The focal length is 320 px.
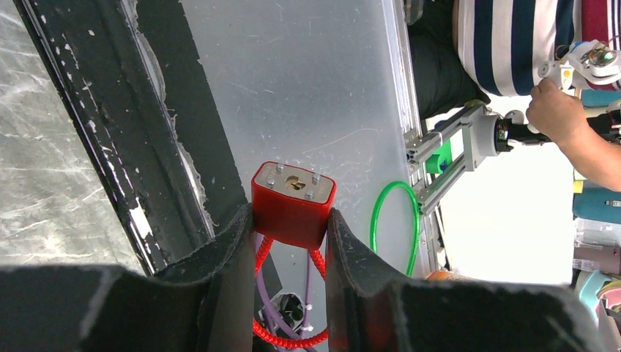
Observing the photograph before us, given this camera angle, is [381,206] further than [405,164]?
No

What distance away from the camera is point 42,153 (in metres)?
0.240

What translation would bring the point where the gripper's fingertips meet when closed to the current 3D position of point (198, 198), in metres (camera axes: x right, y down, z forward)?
(-0.110, 0.004, 0.180)

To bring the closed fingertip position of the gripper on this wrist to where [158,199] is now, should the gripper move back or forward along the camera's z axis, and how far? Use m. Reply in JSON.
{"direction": "forward", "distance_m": 0.154}

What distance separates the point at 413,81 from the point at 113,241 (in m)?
0.603

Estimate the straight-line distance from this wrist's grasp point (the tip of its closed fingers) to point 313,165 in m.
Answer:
0.303

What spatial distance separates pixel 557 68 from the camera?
693 millimetres

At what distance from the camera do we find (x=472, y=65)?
2.530 feet

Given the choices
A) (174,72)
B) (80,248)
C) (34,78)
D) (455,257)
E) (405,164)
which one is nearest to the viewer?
(34,78)

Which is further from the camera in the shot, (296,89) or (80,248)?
(296,89)

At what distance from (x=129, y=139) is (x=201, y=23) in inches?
5.43

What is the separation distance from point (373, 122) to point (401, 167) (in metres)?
0.130

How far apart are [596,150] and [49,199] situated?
2.844 ft

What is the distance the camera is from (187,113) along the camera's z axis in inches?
12.41

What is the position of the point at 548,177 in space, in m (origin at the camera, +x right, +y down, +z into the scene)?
(1.590, -0.006, 2.086)

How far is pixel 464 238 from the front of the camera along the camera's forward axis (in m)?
2.672

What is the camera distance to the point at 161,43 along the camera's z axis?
29.3cm

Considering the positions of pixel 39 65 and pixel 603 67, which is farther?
pixel 603 67

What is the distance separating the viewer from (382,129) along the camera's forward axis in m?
0.579

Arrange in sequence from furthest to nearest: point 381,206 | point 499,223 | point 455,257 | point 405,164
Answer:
point 455,257
point 499,223
point 405,164
point 381,206

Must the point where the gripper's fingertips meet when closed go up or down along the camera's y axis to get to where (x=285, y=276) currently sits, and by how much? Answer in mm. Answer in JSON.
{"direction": "down", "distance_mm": 115}

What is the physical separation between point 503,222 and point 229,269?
2.795 m

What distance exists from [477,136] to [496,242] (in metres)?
2.108

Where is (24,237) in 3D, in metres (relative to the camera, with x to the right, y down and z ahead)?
(-0.215, 0.045, 0.236)

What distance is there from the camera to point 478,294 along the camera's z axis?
0.108ft

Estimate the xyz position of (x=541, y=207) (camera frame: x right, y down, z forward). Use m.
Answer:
(1.621, 0.204, 2.188)

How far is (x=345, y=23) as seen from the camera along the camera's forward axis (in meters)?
0.486
